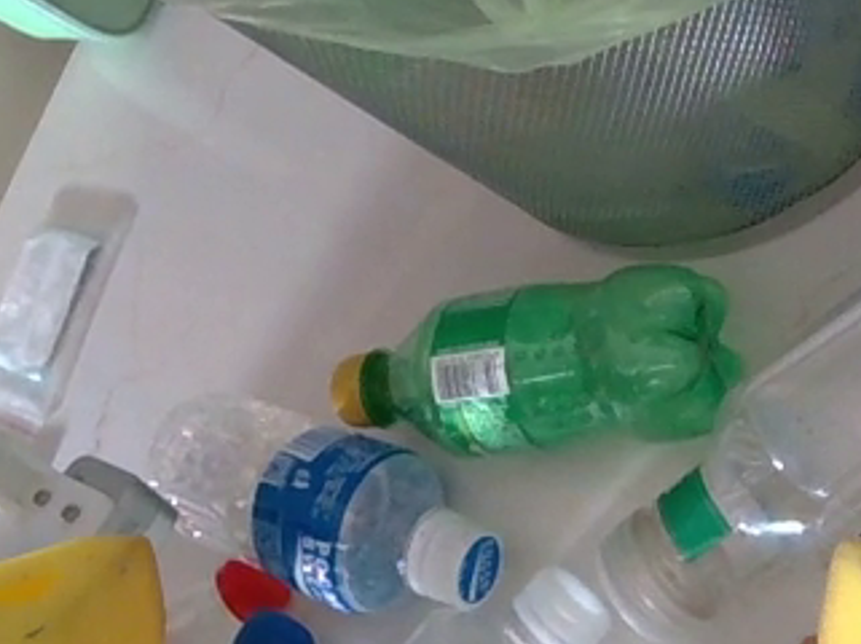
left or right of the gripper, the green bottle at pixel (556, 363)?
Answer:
right
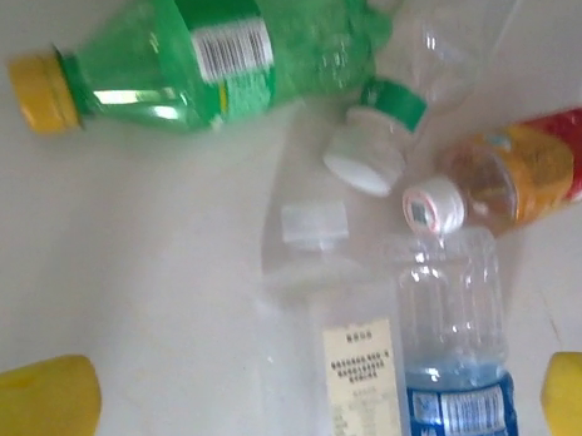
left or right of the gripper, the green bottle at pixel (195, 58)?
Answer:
left
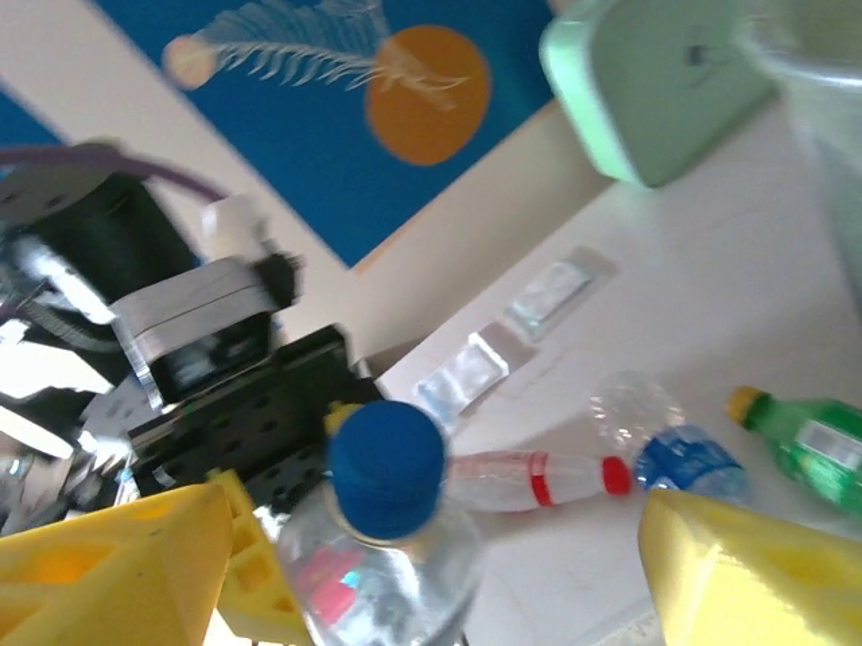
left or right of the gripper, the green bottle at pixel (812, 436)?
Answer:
right
